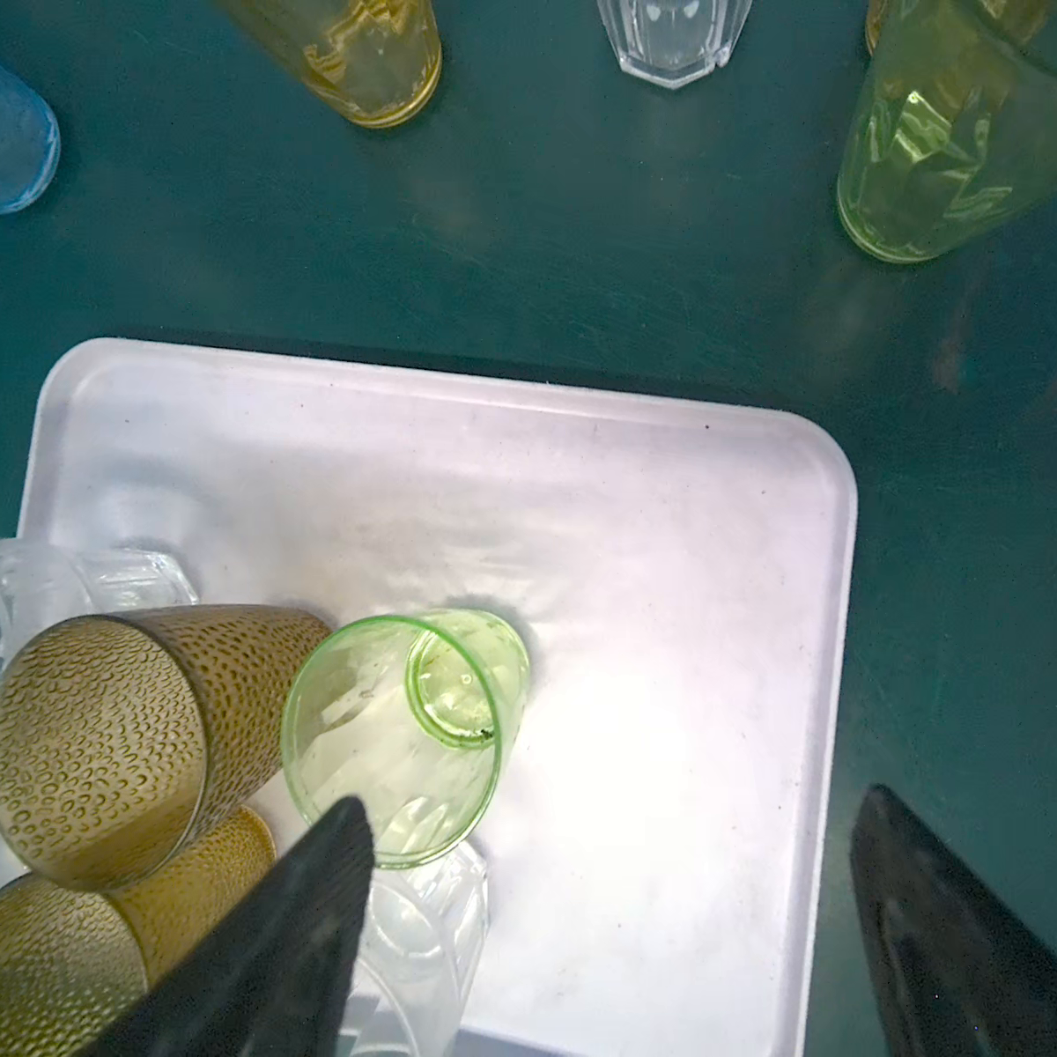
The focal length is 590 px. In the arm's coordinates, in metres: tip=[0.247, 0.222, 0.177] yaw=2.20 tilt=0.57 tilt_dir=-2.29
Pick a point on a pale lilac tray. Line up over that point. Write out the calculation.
Pale lilac tray: pixel (661, 596)
Spot straight below the gripper: (643, 646)
Gap right in the picture ≈ 0.008 m
Gap up in the picture ≈ 0.020 m
Picture right, in the arm's axes = (cos(yaw), sin(yaw)) = (cos(2.20), sin(2.20)) = (-0.589, 0.808)
Picture up, in the arm's axes = (-sin(yaw), cos(yaw)) = (-0.808, -0.589)
Move = gap right × picture right + gap up × picture up = 0.008 × (-0.589, 0.808) + 0.020 × (-0.808, -0.589) = (-0.021, -0.005) m
New position = tip + move = (0.247, 0.222) + (-0.021, -0.005) = (0.226, 0.217) m
Distance to move = √((-0.021)² + (-0.005)²) = 0.022 m
Lined up before the move (within 0.02 m)? 0.022 ≥ 0.02, so no
